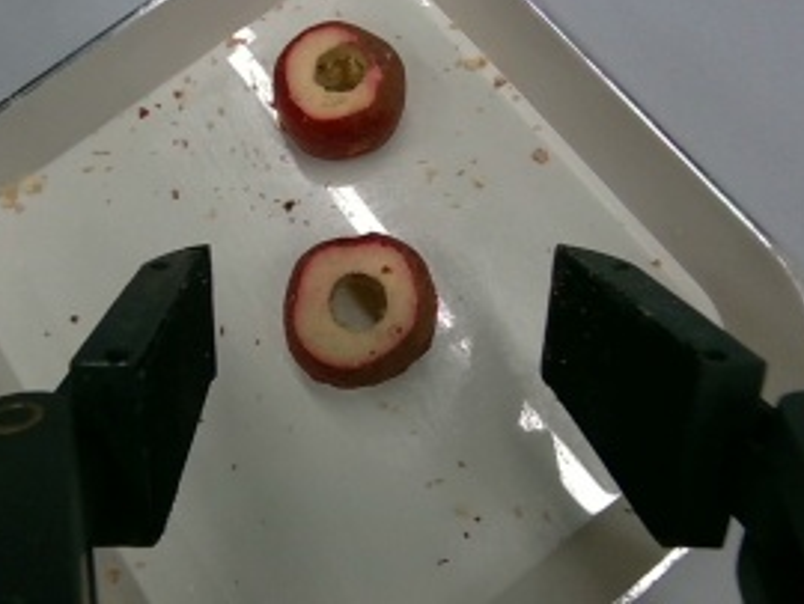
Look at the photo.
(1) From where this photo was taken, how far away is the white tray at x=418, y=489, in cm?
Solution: 13.0 cm
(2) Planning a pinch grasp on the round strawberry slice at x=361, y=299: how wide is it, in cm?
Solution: 2.8 cm
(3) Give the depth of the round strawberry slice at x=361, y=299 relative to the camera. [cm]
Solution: 12.5 cm
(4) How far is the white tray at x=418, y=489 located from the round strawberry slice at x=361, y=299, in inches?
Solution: 1.6 in
